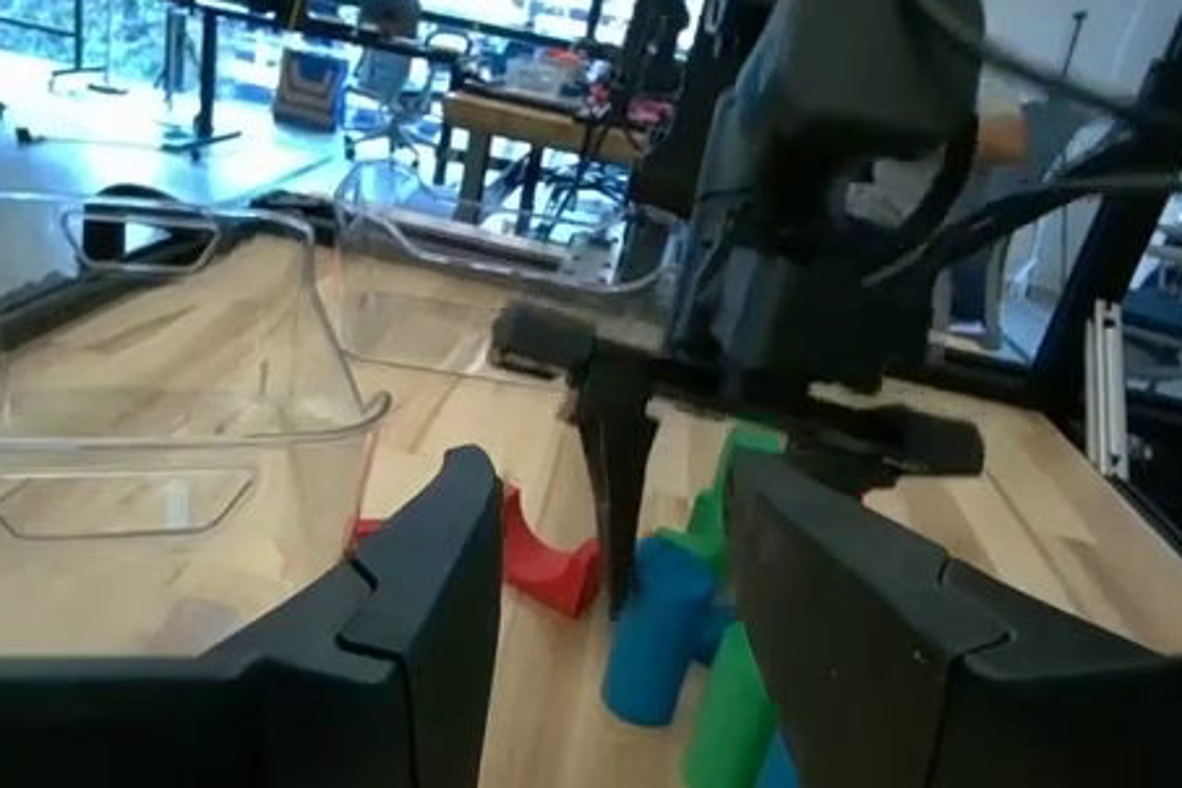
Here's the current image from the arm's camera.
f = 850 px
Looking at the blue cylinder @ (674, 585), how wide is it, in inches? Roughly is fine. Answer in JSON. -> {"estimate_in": 1}
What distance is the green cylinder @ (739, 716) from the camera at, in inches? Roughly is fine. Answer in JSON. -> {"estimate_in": 11}
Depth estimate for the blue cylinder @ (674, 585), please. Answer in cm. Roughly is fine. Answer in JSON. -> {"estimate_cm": 30}
